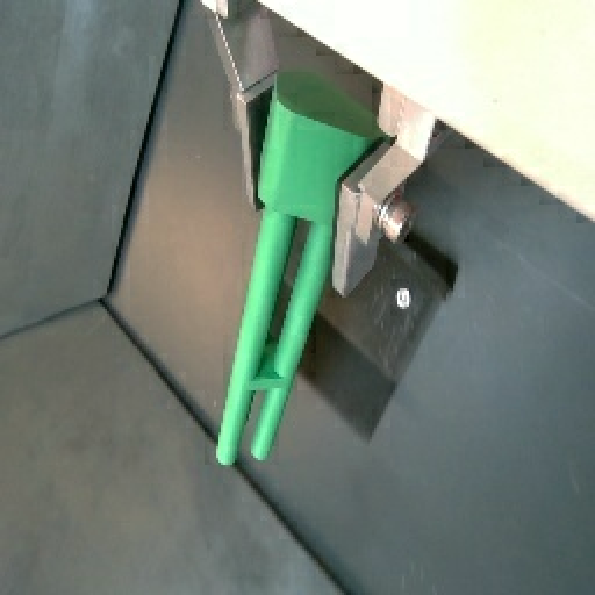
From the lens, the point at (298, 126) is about 11.7 cm away.
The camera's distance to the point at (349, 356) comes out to 27.7 cm.
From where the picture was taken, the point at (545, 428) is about 23.6 cm away.
